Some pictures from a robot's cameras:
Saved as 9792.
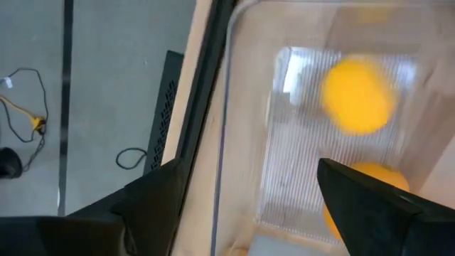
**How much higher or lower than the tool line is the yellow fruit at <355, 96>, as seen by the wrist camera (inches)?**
Up: 0.8 inches

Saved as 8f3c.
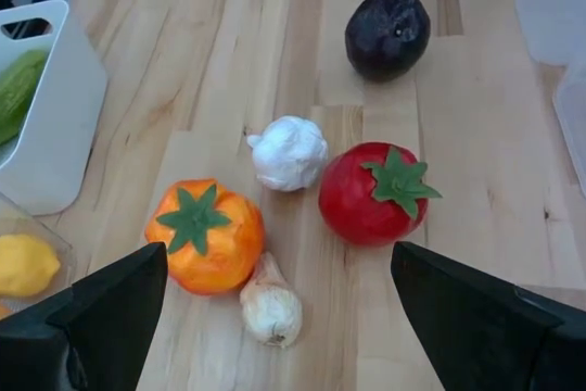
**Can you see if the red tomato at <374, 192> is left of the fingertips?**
No

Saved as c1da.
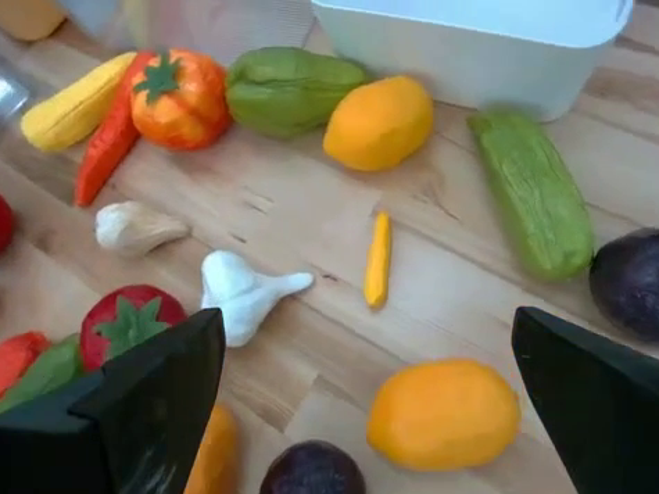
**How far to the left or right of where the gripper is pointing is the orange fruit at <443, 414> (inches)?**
Right: 1.8 inches

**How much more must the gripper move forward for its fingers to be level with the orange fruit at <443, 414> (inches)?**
Around 3.3 inches

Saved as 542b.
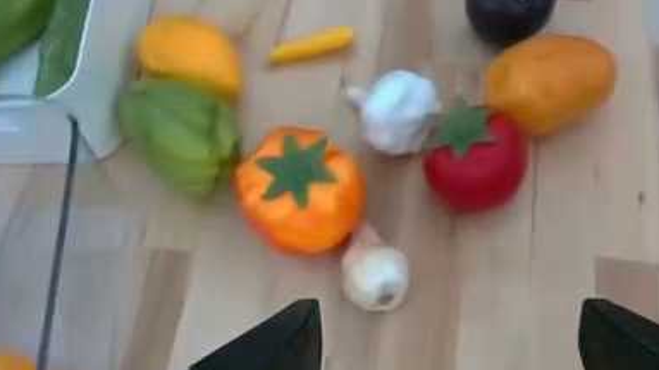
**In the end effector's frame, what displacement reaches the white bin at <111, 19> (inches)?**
Left: 8.0 inches, up: 2.5 inches, forward: 11.8 inches

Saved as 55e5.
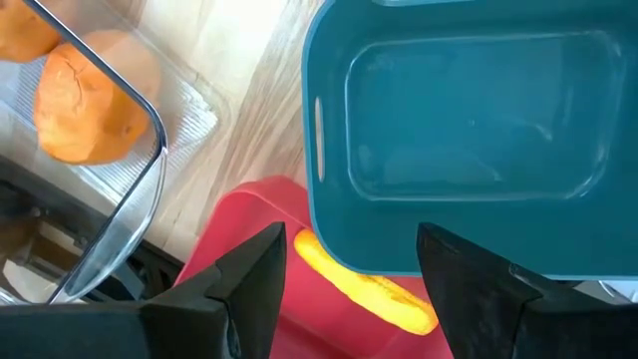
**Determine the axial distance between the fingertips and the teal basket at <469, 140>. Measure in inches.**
Around 5.2 inches

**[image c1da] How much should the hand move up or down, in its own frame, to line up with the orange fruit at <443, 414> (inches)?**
Down: 3.8 inches

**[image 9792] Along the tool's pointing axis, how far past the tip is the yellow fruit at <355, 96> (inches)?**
Around 3.2 inches

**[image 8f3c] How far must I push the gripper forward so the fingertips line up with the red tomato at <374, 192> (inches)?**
Around 3.7 inches

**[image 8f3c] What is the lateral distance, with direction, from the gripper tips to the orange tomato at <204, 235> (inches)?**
Left: 1.4 inches

